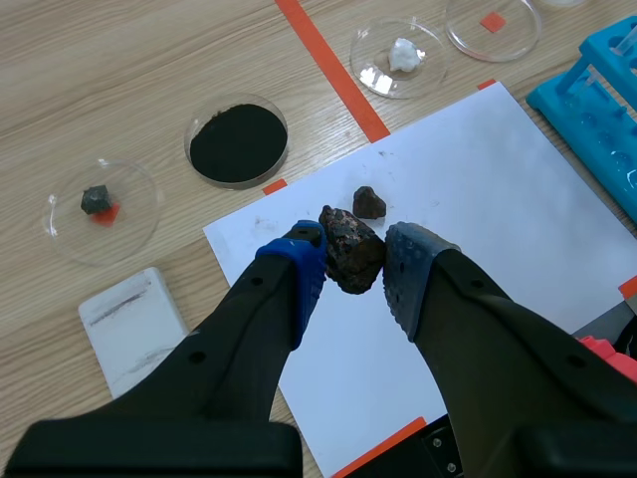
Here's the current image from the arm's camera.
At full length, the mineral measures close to 0.028 m.
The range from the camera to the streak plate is 0.272 m.
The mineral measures 0.020 m across.
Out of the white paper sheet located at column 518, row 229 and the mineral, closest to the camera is the mineral.
